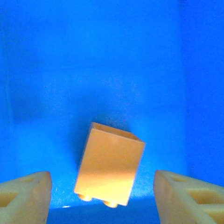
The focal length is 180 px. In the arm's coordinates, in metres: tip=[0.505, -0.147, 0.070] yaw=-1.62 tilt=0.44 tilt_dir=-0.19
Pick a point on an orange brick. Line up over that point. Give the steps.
Orange brick: pixel (109, 167)
Where the gripper would land: (100, 174)
Gap right in the image ≈ 0.005 m
Gap up in the image ≈ 0.004 m
Image right, in the arm's axes = (cos(yaw), sin(yaw)) = (cos(-1.62), sin(-1.62)) = (-0.049, -0.999)
Image up, in the arm's axes = (-sin(yaw), cos(yaw)) = (0.999, -0.049)
Move = gap right · image right + gap up · image up = 0.005 · (-0.049, -0.999) + 0.004 · (0.999, -0.049) = (0.004, -0.005) m
Target = tip + move = (0.505, -0.147) + (0.004, -0.005) = (0.509, -0.152) m
Distance to move = √(0.004² + (-0.005)²) = 0.006 m
Lined up to begin with (within 0.02 m)? 0.006 < 0.02, so yes
